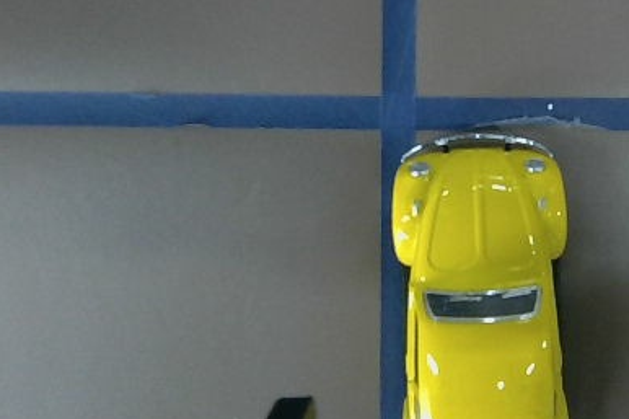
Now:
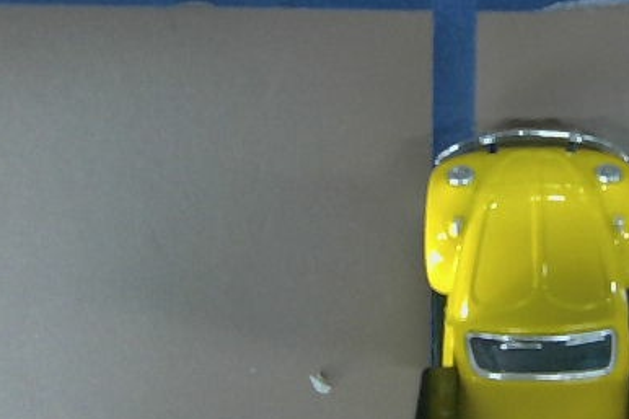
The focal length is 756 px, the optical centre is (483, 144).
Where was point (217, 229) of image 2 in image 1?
[210, 302]
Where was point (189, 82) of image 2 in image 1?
[189, 186]
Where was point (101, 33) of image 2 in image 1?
[119, 148]
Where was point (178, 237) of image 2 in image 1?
[178, 308]
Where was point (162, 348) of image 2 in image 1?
[163, 398]
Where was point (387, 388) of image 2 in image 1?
out of view
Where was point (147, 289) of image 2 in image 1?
[152, 351]
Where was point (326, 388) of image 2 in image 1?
out of view
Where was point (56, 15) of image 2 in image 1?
[83, 134]
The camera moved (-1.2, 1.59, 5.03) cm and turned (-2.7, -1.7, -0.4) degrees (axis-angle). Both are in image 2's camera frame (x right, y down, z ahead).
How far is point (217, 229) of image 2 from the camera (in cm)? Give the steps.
In image 1: (210, 302)
Lens distortion: small
Corrected for the turn = (210, 302) rotated by (2.7, 1.7, 0.4) degrees = (236, 262)
Parallax in y = 262 - 229 = 33 px
Pixels from centre = 262 - 144 = 118 px
Depth = (focal length × move down - pixels from centre × move ahead) / parallax = (756 × 1.59 - 118 × 5.03) / 33 = (1202.04 - 593.54) / 33 = 608.5 / 33 = 18.4 cm
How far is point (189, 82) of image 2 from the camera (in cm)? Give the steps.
In image 1: (189, 186)
Lens distortion: small
Corrected for the turn = (189, 186) rotated by (2.7, 1.7, 0.4) degrees = (215, 148)
Parallax in y = 148 - 82 = 66 px
Pixels from centre = 148 - 144 = 4 px
Depth = (focal length × move down - pixels from centre × move ahead) / parallax = (756 × 1.59 - 4 × 5.03) / 66 = (1202.04 - 20.12) / 66 = 1181.92 / 66 = 17.9 cm
